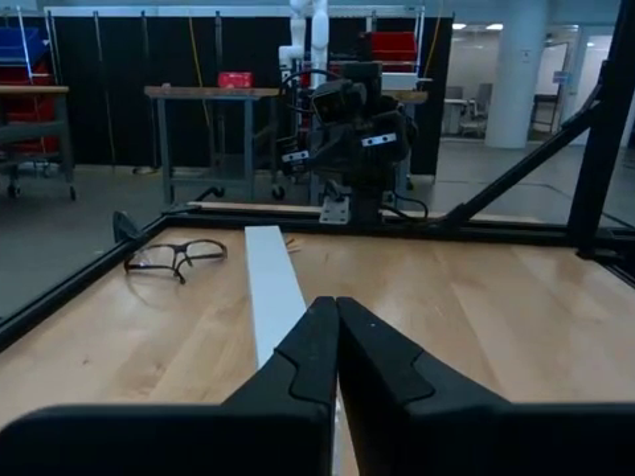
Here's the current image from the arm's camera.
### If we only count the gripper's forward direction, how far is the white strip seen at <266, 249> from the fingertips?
41.8 cm

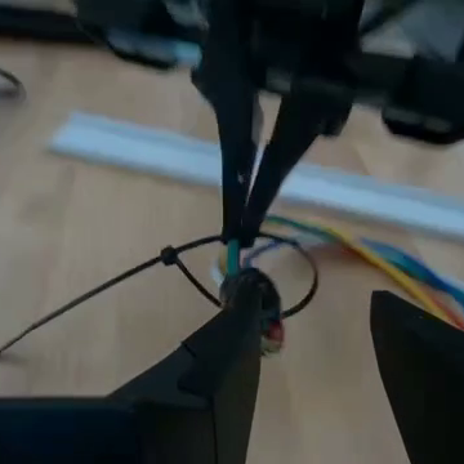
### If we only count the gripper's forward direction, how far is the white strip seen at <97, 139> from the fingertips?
26.5 cm

